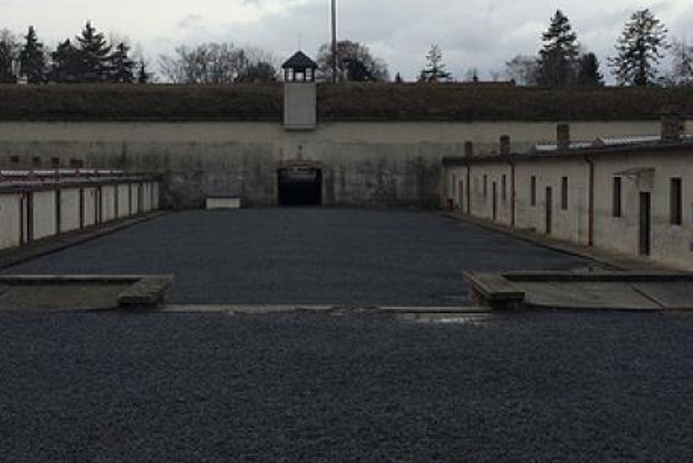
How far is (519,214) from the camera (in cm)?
3406

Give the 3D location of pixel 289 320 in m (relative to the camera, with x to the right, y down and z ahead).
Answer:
(-0.56, 0.86, 9.02)

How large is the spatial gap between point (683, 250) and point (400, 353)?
14.4 metres

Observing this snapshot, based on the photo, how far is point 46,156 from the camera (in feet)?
163

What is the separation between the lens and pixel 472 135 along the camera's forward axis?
51383 mm

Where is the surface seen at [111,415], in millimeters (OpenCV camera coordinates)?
(-1495, 1166, 5854)

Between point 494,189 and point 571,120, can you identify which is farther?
point 571,120

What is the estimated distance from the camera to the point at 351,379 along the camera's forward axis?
22.3 feet

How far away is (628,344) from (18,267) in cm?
1462

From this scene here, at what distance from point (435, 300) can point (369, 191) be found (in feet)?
124

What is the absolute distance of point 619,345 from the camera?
785 centimetres

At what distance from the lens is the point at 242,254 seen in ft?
69.2

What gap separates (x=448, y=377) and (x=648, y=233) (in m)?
17.0

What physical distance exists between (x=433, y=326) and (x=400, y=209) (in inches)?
1618

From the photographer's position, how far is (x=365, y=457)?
5127mm

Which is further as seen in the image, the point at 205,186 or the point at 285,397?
the point at 205,186

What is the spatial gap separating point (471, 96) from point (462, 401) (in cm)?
5183

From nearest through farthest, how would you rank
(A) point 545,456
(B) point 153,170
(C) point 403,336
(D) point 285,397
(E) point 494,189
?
(A) point 545,456
(D) point 285,397
(C) point 403,336
(E) point 494,189
(B) point 153,170

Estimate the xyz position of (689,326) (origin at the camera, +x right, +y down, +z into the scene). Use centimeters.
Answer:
(309, 85, 860)

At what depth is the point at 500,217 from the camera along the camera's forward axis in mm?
37274

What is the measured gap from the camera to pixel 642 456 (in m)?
5.22

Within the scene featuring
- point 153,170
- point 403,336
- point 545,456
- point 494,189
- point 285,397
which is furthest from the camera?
point 153,170

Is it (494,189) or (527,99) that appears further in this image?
(527,99)
